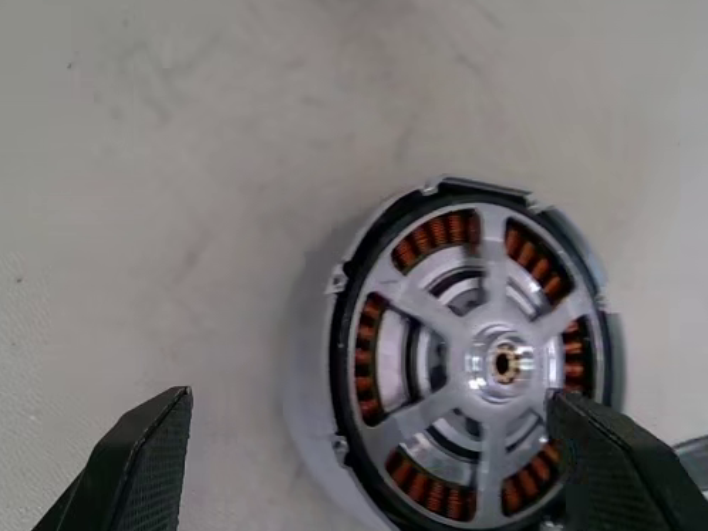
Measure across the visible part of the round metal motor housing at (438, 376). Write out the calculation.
Actual size ≈ 9.0 cm
Edge pixels: (361, 520), (533, 202)
Size in pixels = sqrt((533 - 361)^2 + (520 - 202)^2) = 362 px
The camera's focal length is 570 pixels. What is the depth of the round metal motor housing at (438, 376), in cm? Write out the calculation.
Depth = focal length * actual size / size in pixels = 570 * 9.0 / 362 = 14.2 cm
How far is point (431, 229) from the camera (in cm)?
13.6
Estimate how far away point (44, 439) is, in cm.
11.7
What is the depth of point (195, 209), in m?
0.134
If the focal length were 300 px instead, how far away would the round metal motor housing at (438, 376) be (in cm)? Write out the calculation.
Depth = focal length * actual size / size in pixels = 300 * 9.0 / 362 = 7.5 cm
